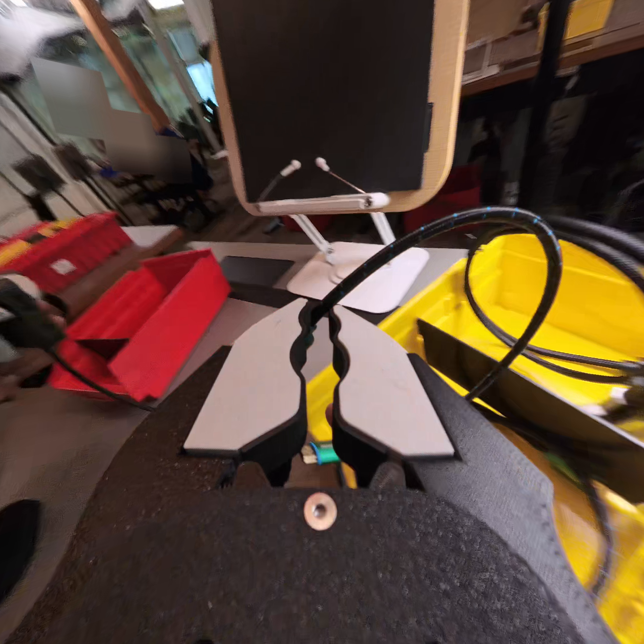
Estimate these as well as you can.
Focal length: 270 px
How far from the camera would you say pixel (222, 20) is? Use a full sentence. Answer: From where the picture was taken, pixel (222, 20) is about 0.347 m away.
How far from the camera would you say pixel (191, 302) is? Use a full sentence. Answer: From where the picture was taken, pixel (191, 302) is about 0.482 m away.
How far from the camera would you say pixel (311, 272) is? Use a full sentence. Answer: From where the picture was taken, pixel (311, 272) is about 0.542 m away.
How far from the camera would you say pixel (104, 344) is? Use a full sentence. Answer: From where the picture was taken, pixel (104, 344) is about 0.466 m away.
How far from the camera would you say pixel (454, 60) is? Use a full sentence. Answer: From where the picture was taken, pixel (454, 60) is about 0.231 m away.
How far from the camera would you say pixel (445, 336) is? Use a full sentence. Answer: From where the picture was taken, pixel (445, 336) is about 0.248 m away.
